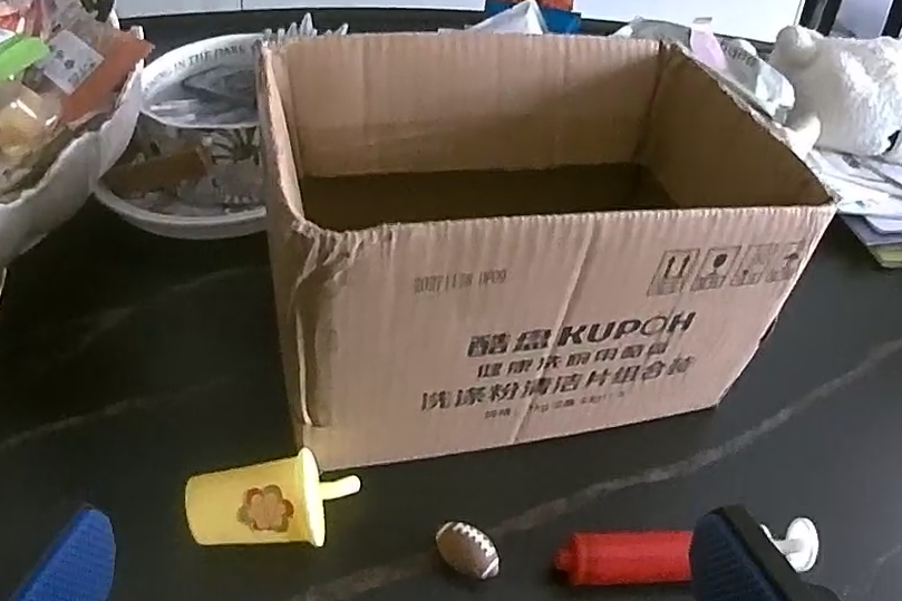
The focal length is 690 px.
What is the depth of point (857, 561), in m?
0.292
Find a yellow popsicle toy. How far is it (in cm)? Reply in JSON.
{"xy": [261, 512], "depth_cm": 27.4}
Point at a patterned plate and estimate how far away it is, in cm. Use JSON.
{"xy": [185, 137], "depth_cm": 40.7}
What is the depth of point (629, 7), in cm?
135.1
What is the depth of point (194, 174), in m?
0.419
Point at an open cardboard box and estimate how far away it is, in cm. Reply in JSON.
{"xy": [541, 249], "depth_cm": 23.4}
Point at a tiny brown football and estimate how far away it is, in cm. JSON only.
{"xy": [466, 551], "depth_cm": 28.2}
